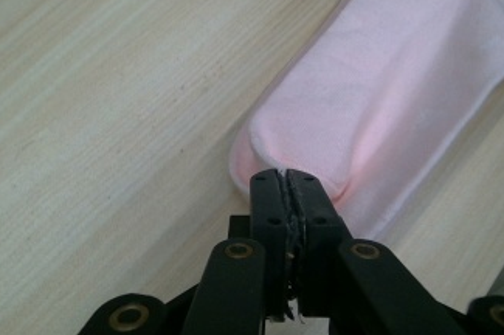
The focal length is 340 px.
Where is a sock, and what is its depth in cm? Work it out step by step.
Location: (390, 89)
Opposite edges: (338, 17), (454, 138)
Span in the image = √((454 - 338)² + (138 - 17)²) = 168 px
Actual span ≈ 7.7 cm
Depth = focal length · actual span / span in the image = 340 · 7.7 / 168 = 15.6 cm
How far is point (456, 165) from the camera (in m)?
0.152
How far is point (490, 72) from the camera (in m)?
0.160
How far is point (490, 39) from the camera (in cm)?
16.2
